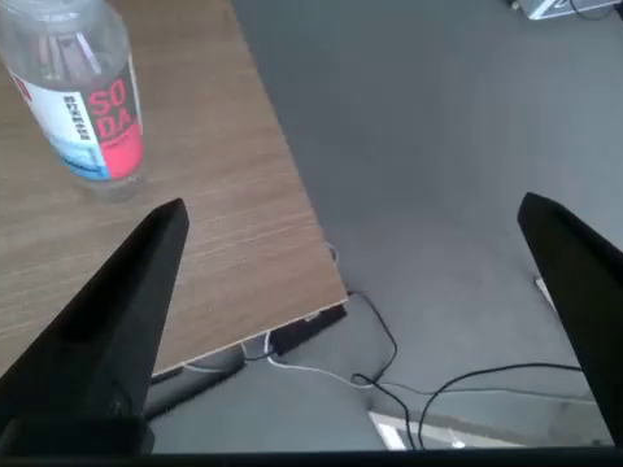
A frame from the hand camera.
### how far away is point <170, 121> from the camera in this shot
roughly 35.0 cm

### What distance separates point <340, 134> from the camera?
roughly 131.5 cm

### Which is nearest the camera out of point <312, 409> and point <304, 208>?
point <304, 208>

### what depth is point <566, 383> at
roughly 126.1 cm

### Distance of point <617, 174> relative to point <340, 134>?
roughly 116.6 cm

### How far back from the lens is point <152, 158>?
roughly 33.7 cm

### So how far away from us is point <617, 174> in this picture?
roughly 162.1 cm

